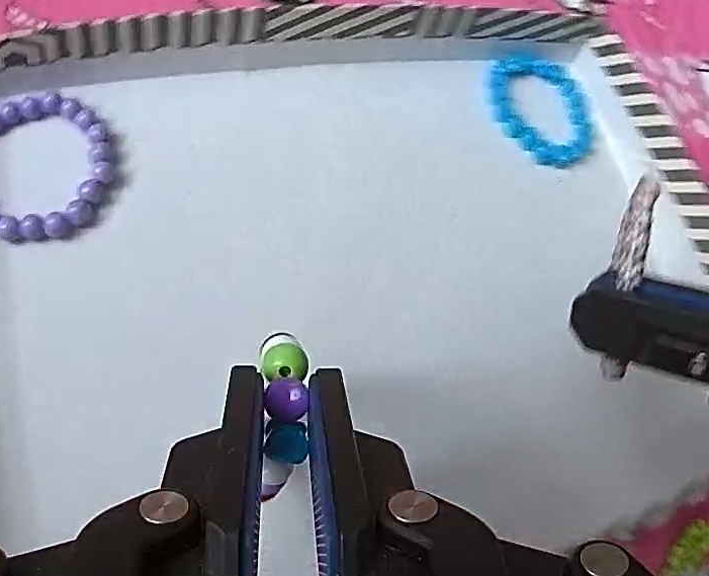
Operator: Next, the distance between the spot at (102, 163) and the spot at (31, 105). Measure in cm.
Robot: approx 4.2cm
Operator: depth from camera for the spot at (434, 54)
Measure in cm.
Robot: 28.3cm or so.
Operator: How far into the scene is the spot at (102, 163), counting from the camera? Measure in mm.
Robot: Estimated at 216mm.
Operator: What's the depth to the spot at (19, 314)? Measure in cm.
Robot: I'd estimate 19.5cm.
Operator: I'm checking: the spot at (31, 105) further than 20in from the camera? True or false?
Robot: false
